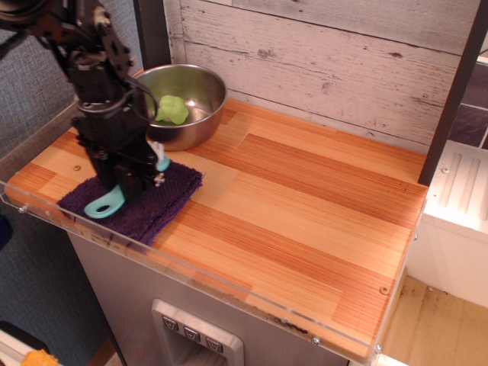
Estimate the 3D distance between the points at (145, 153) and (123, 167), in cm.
2.7
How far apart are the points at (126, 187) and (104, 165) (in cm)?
3.4
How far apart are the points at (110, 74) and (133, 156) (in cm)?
7.0
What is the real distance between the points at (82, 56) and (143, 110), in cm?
7.2
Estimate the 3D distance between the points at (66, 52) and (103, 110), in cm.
5.2
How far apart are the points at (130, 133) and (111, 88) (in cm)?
5.0
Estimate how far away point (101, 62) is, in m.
0.348
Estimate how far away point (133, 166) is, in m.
0.405
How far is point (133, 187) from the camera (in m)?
0.418
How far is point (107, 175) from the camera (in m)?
0.445
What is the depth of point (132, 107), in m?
0.394
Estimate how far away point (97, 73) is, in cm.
34.9
